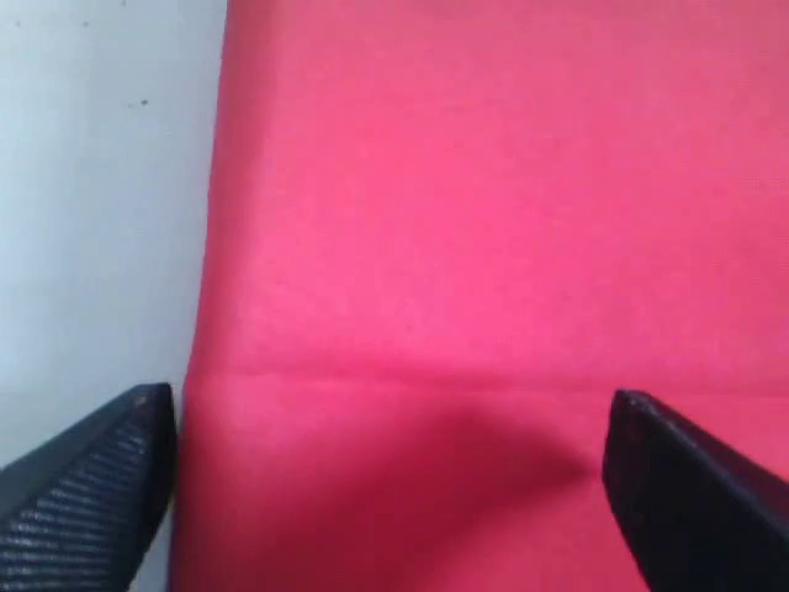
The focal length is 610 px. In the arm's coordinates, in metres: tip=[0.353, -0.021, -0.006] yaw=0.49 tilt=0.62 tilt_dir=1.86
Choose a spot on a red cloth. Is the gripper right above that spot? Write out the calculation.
Red cloth: at (493, 185)
Spot straight below the gripper: (400, 431)
Offset right in the picture ≈ 0.024 m
Offset up in the picture ≈ 0.055 m
Picture right, in the arm's axes = (cos(yaw), sin(yaw)) = (cos(0.49), sin(0.49)) = (0.882, 0.471)
Picture up, in the arm's axes = (-sin(yaw), cos(yaw)) = (-0.471, 0.882)
Move = offset right × picture right + offset up × picture up = 0.024 × (0.882, 0.471) + 0.055 × (-0.471, 0.882) = (-0.005, 0.060) m
New position = tip + move = (0.353, -0.021) + (-0.005, 0.060) = (0.348, 0.039) m
Length of the move = √((-0.005)² + 0.060²) = 0.060 m
Lined up (within 0.02 m)? 0.060 ≥ 0.02, so no
